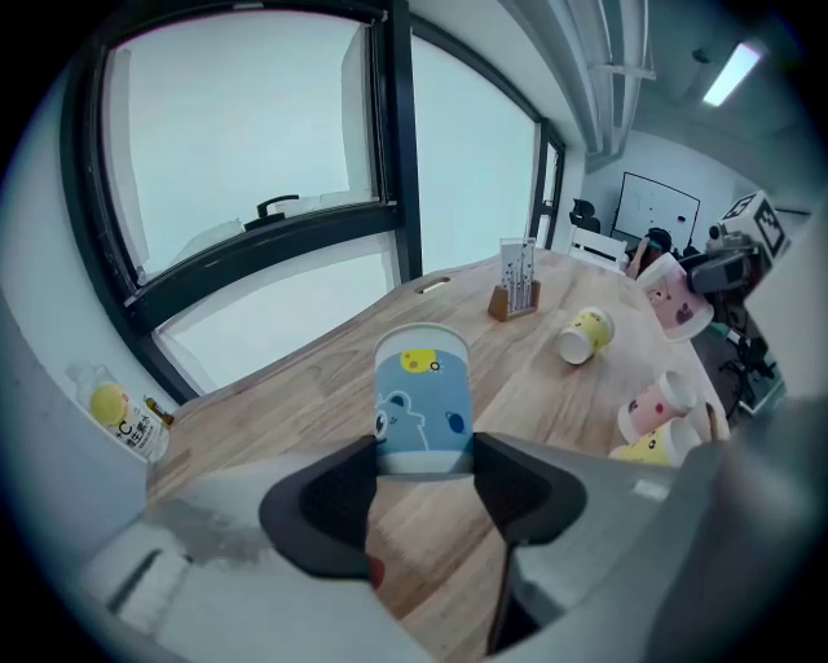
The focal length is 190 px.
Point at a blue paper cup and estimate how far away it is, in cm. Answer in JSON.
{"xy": [421, 363], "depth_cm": 10.2}
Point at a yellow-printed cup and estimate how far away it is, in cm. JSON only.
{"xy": [590, 330], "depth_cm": 22.6}
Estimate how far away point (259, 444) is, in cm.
18.0
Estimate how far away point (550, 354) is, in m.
0.275
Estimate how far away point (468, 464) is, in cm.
8.1
